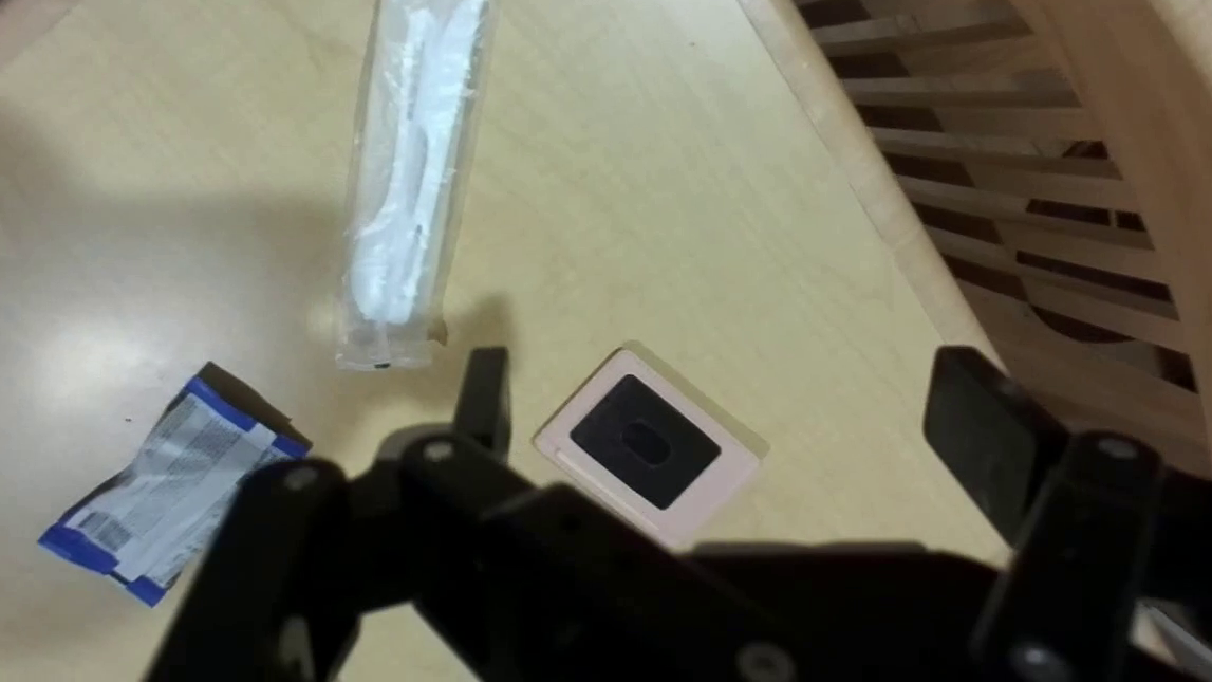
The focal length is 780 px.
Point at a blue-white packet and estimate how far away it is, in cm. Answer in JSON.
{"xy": [184, 486], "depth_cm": 41.3}
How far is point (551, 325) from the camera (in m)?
0.421
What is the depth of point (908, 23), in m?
0.427
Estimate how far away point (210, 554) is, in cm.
9.2
